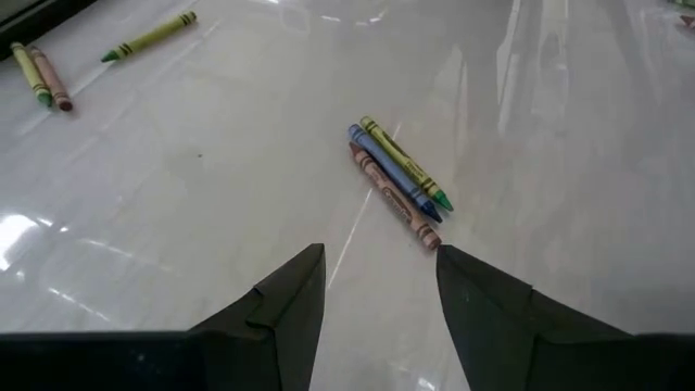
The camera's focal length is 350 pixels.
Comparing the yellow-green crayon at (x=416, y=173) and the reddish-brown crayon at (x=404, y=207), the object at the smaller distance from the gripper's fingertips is the reddish-brown crayon.
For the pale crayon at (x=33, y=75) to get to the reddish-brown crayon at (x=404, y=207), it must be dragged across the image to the right.
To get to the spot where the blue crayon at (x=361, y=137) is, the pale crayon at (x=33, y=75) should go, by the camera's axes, 25 cm right, 5 cm down and 2 cm back.
